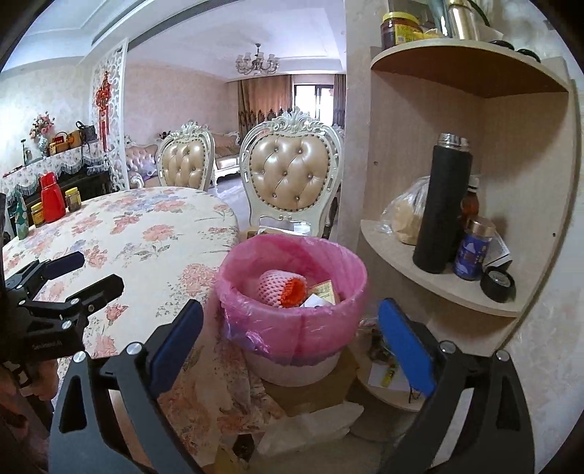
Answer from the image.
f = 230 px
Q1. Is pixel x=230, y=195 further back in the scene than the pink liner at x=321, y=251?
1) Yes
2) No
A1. 1

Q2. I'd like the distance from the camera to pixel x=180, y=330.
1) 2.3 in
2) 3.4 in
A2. 2

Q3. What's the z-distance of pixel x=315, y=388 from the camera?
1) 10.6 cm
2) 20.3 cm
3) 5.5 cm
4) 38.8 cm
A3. 4

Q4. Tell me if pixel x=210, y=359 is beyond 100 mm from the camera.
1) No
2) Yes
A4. 2

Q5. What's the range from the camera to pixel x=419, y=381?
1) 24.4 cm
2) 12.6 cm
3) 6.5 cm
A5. 3

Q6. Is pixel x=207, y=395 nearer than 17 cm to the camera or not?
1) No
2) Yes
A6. 1

